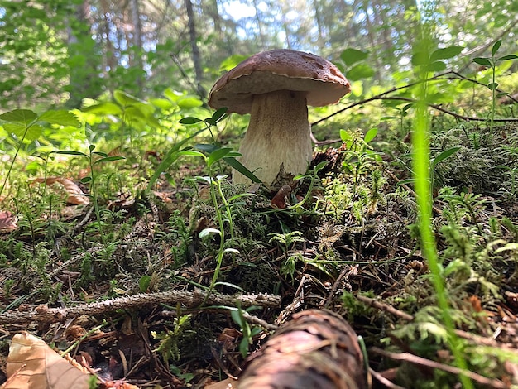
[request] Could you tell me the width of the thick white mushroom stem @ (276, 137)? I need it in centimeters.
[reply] Close to 5.8 cm.
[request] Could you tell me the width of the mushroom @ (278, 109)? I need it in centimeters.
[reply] Close to 11.7 cm.
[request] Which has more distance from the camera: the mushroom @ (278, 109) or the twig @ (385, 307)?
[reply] Probably the mushroom.
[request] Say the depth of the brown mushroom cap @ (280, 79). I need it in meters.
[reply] About 0.301 m.
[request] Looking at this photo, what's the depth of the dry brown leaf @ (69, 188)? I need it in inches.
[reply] Around 14.2 in.
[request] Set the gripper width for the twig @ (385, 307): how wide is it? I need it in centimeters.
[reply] My estimate is 0.3 cm.
